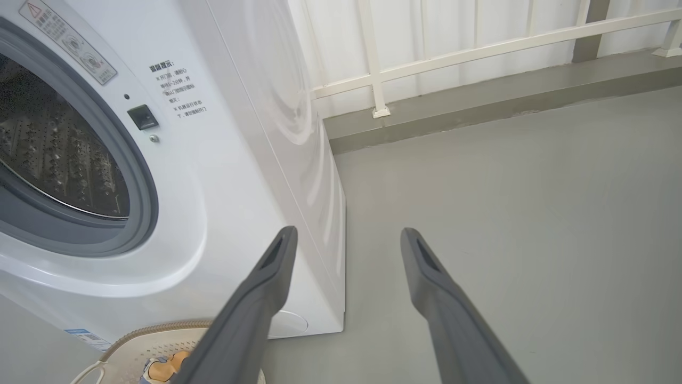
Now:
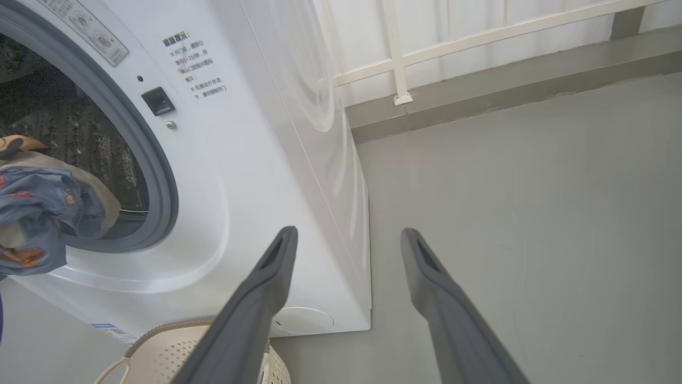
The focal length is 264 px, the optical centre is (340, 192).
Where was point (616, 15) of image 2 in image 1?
[576, 40]
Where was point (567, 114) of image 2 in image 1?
[530, 131]
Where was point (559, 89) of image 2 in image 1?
[524, 107]
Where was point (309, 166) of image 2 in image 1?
[283, 177]
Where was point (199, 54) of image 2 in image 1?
[182, 80]
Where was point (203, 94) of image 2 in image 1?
[185, 113]
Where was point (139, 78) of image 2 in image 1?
[126, 96]
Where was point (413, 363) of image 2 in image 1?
[381, 362]
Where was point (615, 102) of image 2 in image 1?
[573, 120]
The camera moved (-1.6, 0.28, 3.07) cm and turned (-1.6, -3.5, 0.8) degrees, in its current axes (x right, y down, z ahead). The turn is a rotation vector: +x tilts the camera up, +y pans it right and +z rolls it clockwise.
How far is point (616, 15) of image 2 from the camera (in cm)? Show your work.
Match in image 1: (576, 40)
Lens distortion: too large to triangulate
Depth by eye ≈ 86.7 cm
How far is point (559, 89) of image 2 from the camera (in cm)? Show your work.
Match in image 1: (524, 107)
Lens distortion: small
Corrected for the turn = (524, 107) rotated by (1.6, 3.5, -0.8) degrees = (550, 92)
Shift in x = 550 - 559 = -9 px, too small to triangulate
Depth by eye ≈ 86.4 cm
